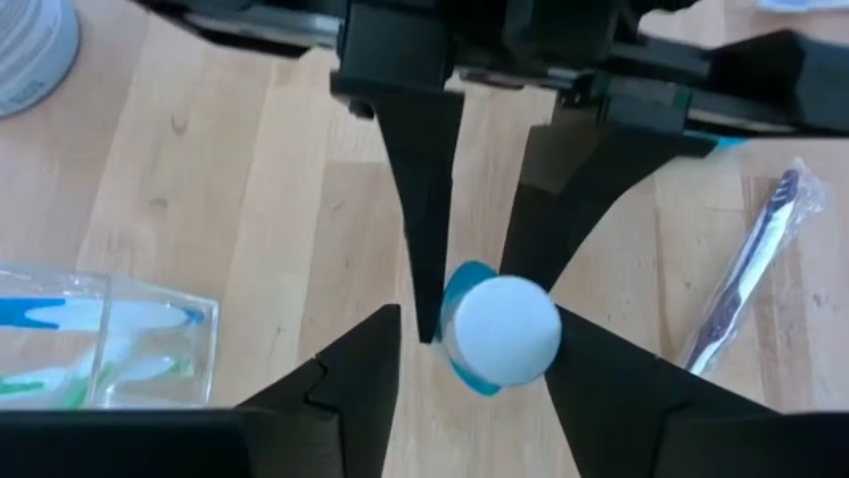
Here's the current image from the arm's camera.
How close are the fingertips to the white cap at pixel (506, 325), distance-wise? The Euclidean distance from the gripper fingertips to the white cap at pixel (506, 325) is 0.024 m.
